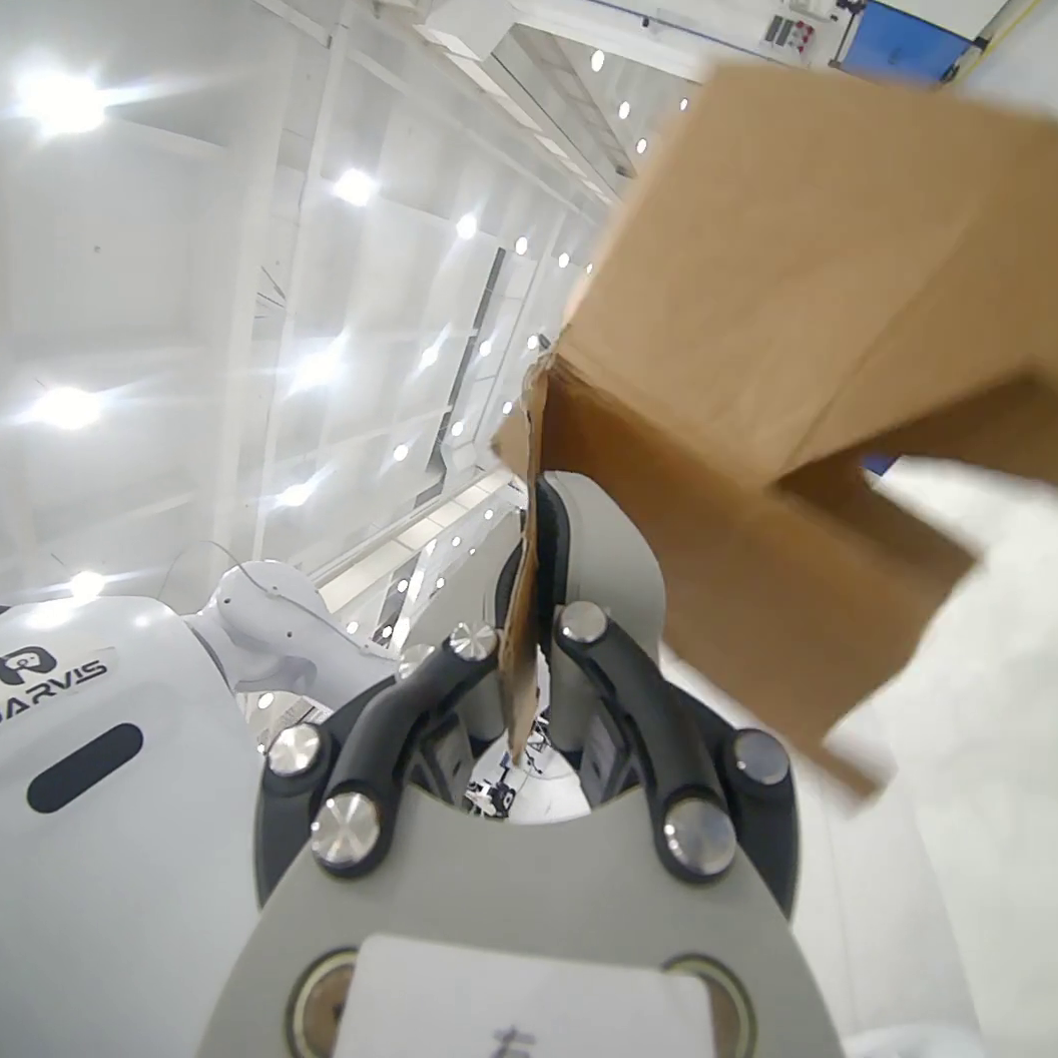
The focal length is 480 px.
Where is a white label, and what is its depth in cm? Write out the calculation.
Location: (416, 1001)
Edge pixels: (348, 996), (706, 996)
Size in the image = 706 - 348 = 358 px
Real size ≈ 3.6 cm
Depth = focal length * real size / size in the image = 480 * 3.6 / 358 = 4.8 cm
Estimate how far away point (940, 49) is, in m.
3.632
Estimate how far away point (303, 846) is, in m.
0.062
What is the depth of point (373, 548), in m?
6.075
